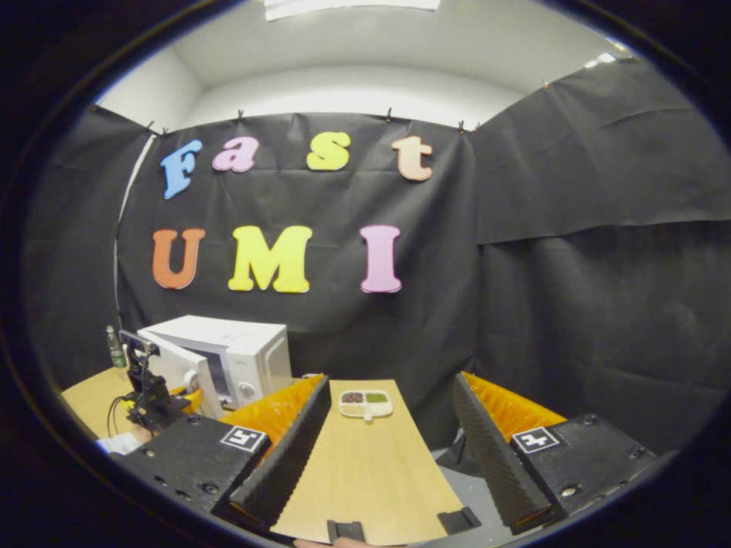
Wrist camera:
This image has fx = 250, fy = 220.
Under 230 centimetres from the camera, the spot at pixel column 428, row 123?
Yep.

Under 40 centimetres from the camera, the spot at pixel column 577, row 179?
Nope.

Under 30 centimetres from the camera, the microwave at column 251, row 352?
Nope.

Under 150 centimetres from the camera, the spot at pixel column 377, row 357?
Yep.

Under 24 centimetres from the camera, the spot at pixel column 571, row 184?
Nope.

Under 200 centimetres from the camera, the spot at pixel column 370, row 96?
Yep.

